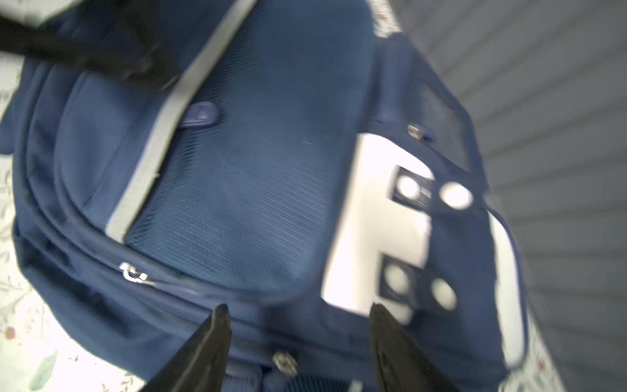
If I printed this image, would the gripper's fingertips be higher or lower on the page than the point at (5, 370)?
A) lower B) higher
B
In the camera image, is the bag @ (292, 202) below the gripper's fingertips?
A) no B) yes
A
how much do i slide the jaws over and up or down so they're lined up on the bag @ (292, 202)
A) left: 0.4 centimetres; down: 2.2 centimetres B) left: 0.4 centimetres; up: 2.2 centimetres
B
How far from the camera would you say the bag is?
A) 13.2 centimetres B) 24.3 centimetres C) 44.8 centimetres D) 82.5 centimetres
A
